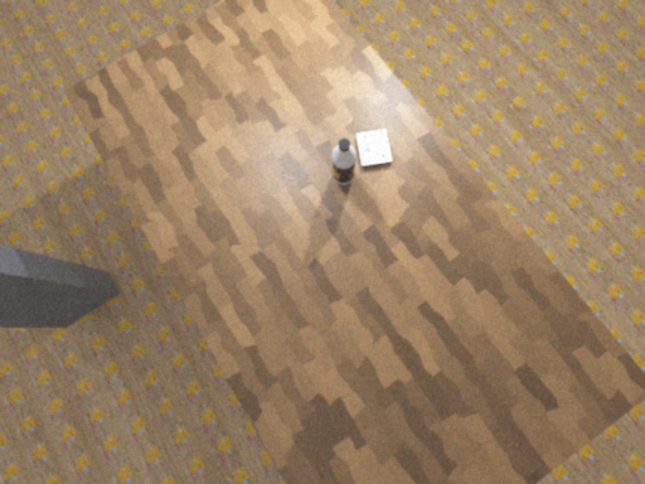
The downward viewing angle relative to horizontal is 76 degrees.
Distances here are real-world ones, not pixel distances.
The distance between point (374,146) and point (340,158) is 19.3 centimeters.
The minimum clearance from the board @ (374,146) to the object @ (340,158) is 2.7 centimeters.
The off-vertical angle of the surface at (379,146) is 89 degrees.
